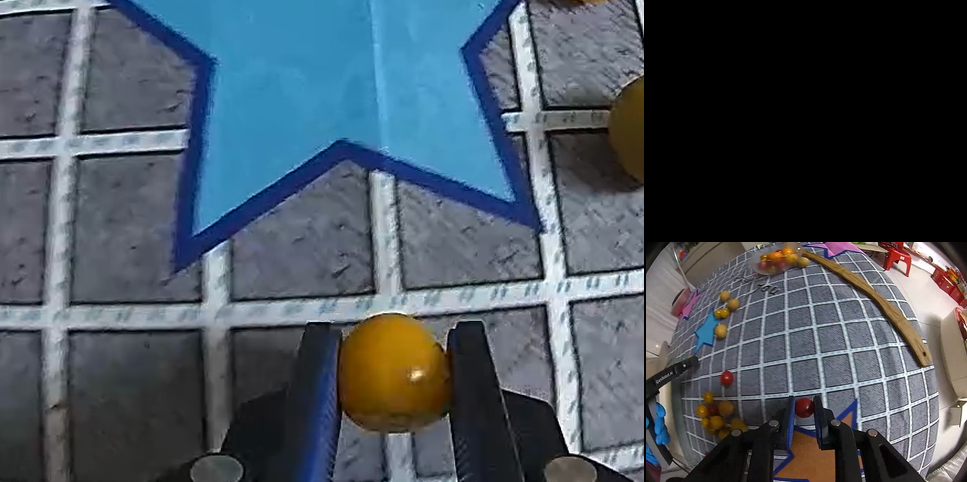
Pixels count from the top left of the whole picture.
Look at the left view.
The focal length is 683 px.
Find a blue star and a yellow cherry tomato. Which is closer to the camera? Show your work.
Blue star: at (324, 45), depth ~ 17.2 cm
Yellow cherry tomato: at (392, 371), depth ~ 11.1 cm
Depths: 11.1 < 17.2
Closer: yellow cherry tomato
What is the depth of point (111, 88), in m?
0.164
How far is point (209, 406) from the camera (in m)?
0.141
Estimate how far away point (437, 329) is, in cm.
15.1
